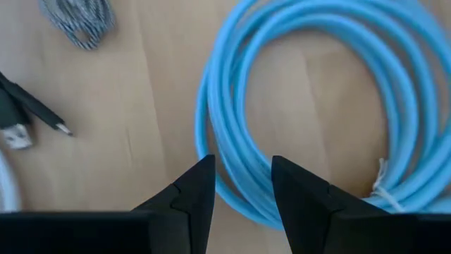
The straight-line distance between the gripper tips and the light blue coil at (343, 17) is 0.10 meters.
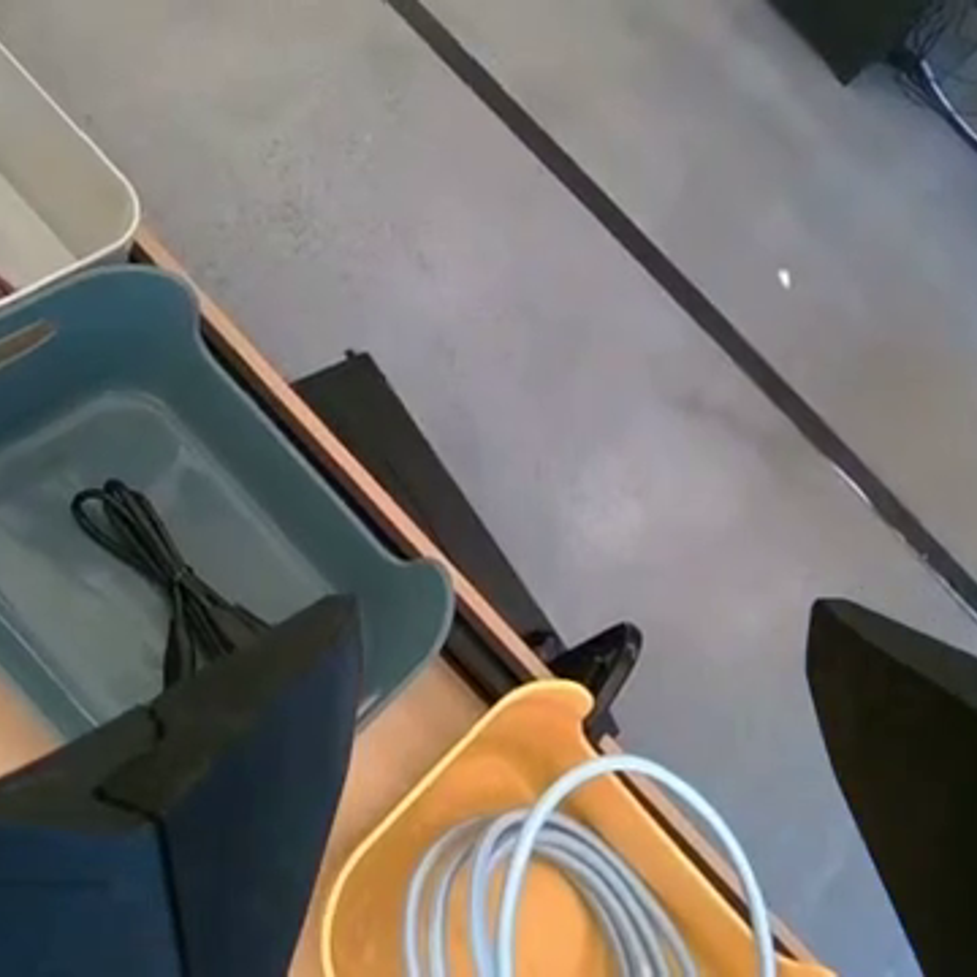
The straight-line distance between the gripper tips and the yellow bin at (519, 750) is 0.31 meters.
